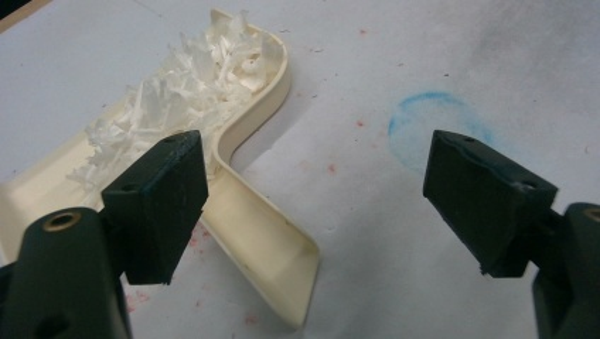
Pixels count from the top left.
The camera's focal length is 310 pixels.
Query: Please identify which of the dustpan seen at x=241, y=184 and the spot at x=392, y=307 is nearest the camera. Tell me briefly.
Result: I'd say the spot at x=392, y=307.
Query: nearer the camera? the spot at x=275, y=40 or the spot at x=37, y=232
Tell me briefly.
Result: It looks like the spot at x=37, y=232 is nearer.
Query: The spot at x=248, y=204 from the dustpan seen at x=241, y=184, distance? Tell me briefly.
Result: About 1.1 cm.
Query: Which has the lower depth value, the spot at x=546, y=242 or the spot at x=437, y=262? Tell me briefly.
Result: The spot at x=546, y=242 is closer to the camera.
